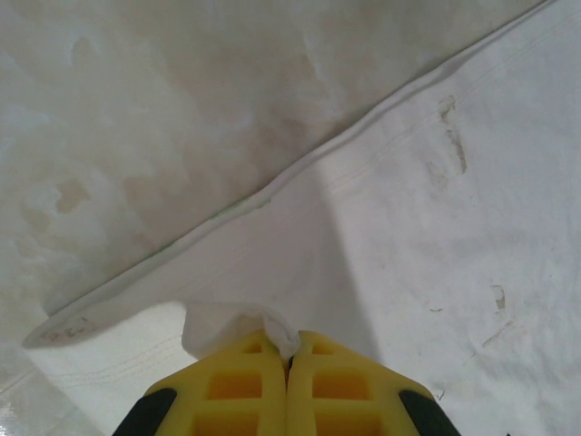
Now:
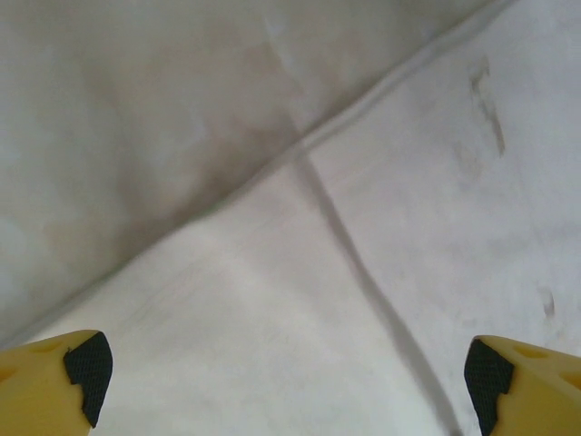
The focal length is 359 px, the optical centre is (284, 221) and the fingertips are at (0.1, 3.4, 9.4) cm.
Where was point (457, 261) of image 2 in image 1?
[427, 257]
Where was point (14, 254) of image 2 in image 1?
[100, 200]
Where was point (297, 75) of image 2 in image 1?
[325, 86]
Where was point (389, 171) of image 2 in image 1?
[377, 180]
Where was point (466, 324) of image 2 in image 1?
[433, 312]
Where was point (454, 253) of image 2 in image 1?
[425, 251]
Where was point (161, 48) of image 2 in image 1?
[226, 51]
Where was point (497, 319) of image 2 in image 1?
[458, 308]
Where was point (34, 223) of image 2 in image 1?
[117, 175]
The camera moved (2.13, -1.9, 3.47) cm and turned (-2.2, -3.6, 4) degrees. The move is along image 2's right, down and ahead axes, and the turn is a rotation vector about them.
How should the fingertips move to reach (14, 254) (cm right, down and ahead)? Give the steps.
Same point in image 1: (100, 200)
Lens distortion: small
With the camera's turn undone = (100, 200) rotated by (2.2, 3.6, -4) degrees = (126, 199)
Parallax in x = 126 - 14 = 112 px
Pixels from centre = 126 - 284 = -158 px
Depth = (focal length * move right - pixels from centre * move ahead) / parallax = (359 * 2.13 - (-158) * 3.47) / 112 = (764.67 - (-548.26)) / 112 = 1312.93 / 112 = 11.7 cm
Right of the camera ≈ -9.0 cm
Down from the camera ≈ 1.1 cm
Offset = (right, down, depth) - fingertips = (-9.0, 1.1, 11.7) - (0.1, 3.4, 9.4) = (-9.1, -2.3, 2.3) cm
Between the fingers? no
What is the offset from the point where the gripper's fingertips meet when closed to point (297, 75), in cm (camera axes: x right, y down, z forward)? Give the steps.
Same point in image 1: (325, 86)
Lens distortion: small
With the camera's turn undone = (325, 86) rotated by (2.2, 3.6, -4) degrees = (339, 65)
Parallax in x = 339 - 297 = 42 px
Pixels from centre = 339 - 284 = 55 px
Depth = (focal length * move right - pixels from centre * move ahead) / parallax = (359 * 2.13 - 55 * 3.47) / 42 = (764.67 - 190.85) / 42 = 573.82 / 42 = 13.7 cm
Right of the camera = (x - centre x) * depth / focal length = (297 - 284) * 13.7 / 359 = 0.5 cm
Down from the camera = (y - centre y) * depth / focal length = (75 - 221) * 13.7 / 359 = -5.6 cm
Offset = (right, down, depth) - fingertips = (0.5, -5.6, 13.7) - (0.1, 3.4, 9.4) = (0.4, -9.0, 4.3) cm
Between the fingers? no
